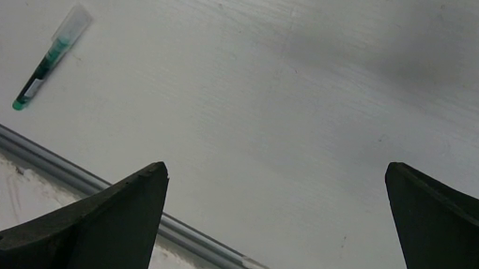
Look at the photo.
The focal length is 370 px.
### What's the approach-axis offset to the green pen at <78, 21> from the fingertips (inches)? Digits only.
5.7

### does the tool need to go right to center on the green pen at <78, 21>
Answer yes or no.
no

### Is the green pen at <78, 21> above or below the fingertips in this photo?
above

